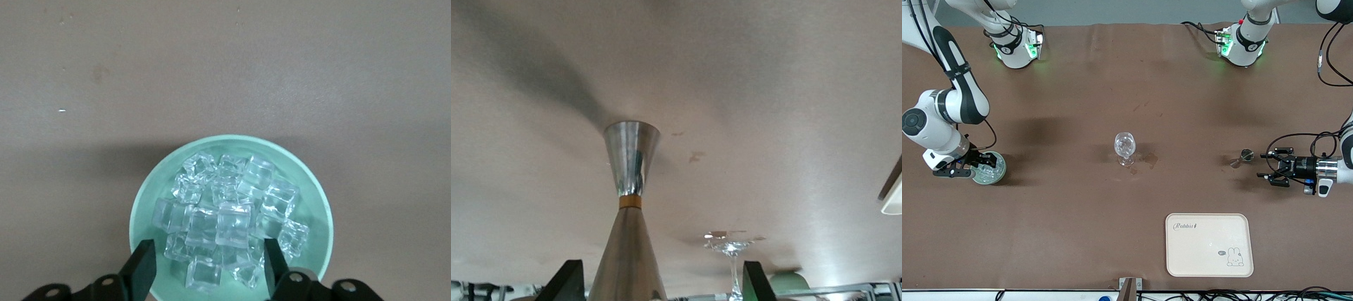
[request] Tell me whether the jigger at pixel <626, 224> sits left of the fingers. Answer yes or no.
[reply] Yes
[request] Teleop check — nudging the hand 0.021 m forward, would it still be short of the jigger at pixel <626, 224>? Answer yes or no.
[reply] Yes
